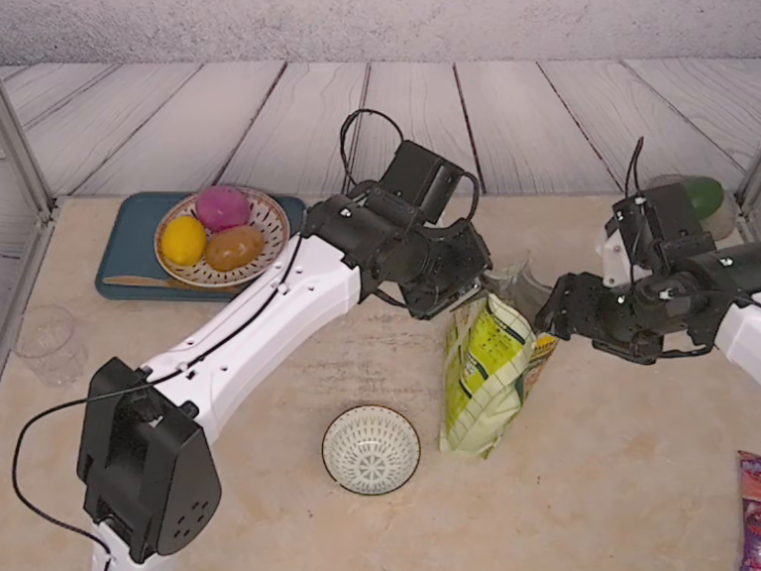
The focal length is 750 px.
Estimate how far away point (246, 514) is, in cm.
90.1
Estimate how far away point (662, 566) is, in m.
0.857
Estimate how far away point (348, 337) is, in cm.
106.8
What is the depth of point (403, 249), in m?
0.636
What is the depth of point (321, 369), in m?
1.030
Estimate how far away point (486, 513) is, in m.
0.899
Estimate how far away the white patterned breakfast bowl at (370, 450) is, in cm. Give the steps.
Endpoints: (336, 484), (404, 415)
Physical size: about 11.8 cm
Size in pixels = sqrt((404 - 336)^2 + (484 - 415)^2) = 97 px
Distance = focal length * physical size / size in pixels = 750 * 11.8 / 97 = 91.2 cm
